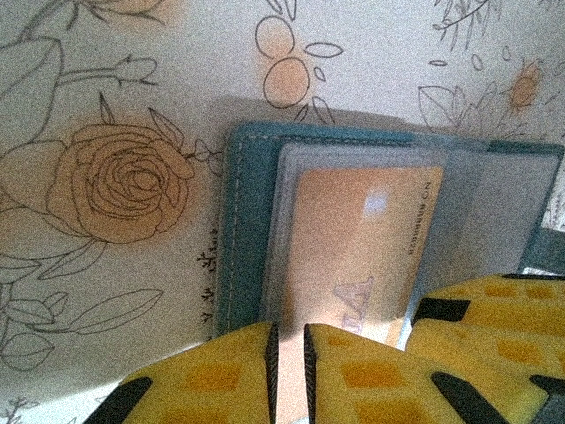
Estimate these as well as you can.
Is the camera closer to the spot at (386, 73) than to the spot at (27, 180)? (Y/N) N.
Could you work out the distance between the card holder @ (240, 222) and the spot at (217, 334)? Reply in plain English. The direct distance between the card holder @ (240, 222) and the spot at (217, 334) works out to 0.03 meters.
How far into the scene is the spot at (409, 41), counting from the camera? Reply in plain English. In this image, the depth of the spot at (409, 41) is roughly 0.09 meters.
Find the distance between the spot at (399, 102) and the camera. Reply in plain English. The spot at (399, 102) is at a depth of 0.10 meters.
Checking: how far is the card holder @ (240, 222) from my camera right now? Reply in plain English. Measured from the camera, the card holder @ (240, 222) is 0.08 meters away.
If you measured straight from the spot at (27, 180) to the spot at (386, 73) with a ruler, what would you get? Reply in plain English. The distance from the spot at (27, 180) to the spot at (386, 73) is 0.09 meters.
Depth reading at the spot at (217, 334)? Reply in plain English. The camera sees the spot at (217, 334) at a depth of 0.09 meters.
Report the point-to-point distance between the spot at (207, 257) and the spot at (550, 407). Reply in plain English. The spot at (207, 257) and the spot at (550, 407) sit about 0.09 meters from each other.
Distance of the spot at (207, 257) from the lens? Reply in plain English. From the viewpoint of this photo, the spot at (207, 257) is 0.09 meters away.
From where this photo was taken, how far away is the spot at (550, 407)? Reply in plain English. By my estimate, the spot at (550, 407) is 0.08 meters from the camera.
